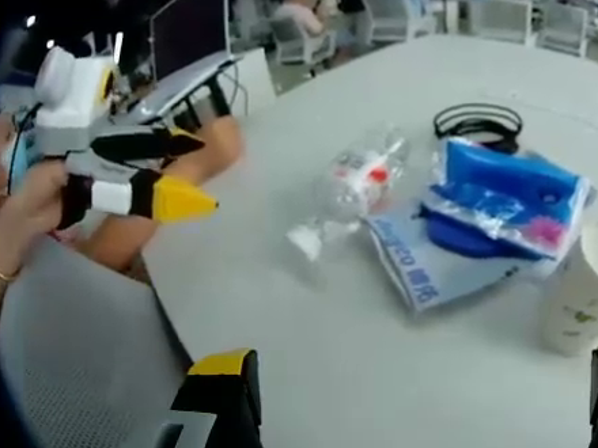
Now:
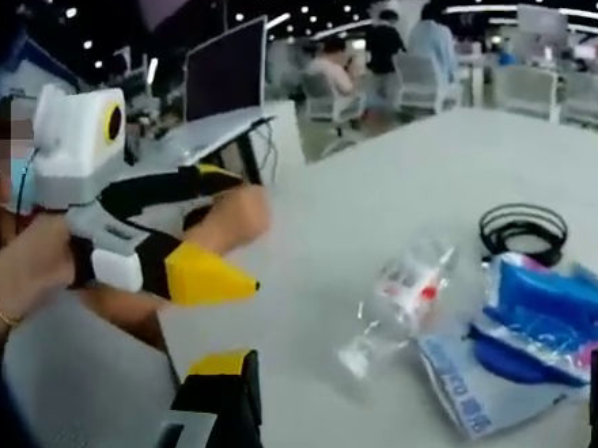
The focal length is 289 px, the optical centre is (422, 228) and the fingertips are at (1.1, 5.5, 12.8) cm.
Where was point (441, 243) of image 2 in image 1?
[392, 137]
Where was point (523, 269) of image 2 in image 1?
[471, 148]
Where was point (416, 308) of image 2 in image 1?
[365, 189]
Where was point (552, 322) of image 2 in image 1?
[501, 197]
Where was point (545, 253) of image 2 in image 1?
[499, 143]
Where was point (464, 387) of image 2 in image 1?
[410, 258]
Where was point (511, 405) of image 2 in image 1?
[461, 277]
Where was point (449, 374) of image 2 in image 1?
[394, 245]
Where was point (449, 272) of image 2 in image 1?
[401, 162]
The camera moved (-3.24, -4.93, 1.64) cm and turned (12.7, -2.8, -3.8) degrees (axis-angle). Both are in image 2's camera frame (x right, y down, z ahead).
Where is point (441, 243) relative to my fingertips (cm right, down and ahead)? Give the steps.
Same point in image 1: (392, 137)
Lens distortion: too large to triangulate
Estimated depth ≈ 29.8 cm
Right of the camera = (x - centre x) * depth / focal length = (441 - 422) * 29.8 / 289 = 2.0 cm
Down from the camera = (y - centre y) * depth / focal length = (243 - 228) * 29.8 / 289 = 1.5 cm
From the fingertips = (right, down, depth) - fingertips = (2.0, 1.5, 29.8) - (1.1, 5.5, 12.8) = (0.9, -4.0, 17.0) cm
Between the fingers? no
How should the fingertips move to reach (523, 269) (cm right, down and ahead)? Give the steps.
Same point in image 1: (471, 148)
Lens distortion: too large to triangulate
Estimated depth ≈ 24.7 cm
Right of the camera ≈ 9.1 cm
Down from the camera ≈ 3.7 cm
From the fingertips = (right, down, depth) - fingertips = (9.1, 3.7, 24.7) - (1.1, 5.5, 12.8) = (8.0, -1.8, 11.9) cm
Between the fingers? no
